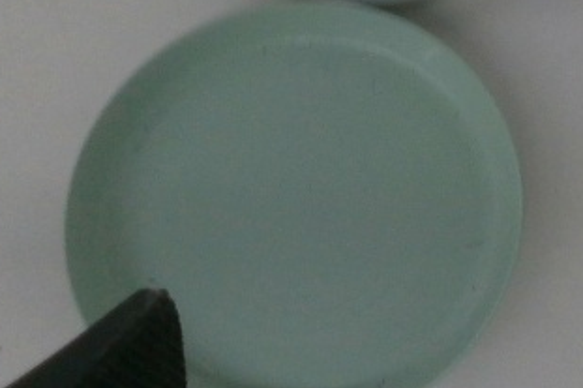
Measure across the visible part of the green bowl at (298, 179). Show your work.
Physical size ≈ 18.8 cm
Edge pixels: (145, 66), (452, 361)
Apparent size = √((452 - 145)² + (361 - 66)²) = 426 px
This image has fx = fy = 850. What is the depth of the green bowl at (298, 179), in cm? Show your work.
Depth = focal length × physical size / apparent size = 850 × 18.8 / 426 = 37.5 cm
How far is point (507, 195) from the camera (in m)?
0.359
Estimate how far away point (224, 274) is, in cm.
35.5
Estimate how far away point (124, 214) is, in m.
0.365
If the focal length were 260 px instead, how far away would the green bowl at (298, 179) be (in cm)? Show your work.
Depth = focal length × physical size / apparent size = 260 × 18.8 / 426 = 11.5 cm
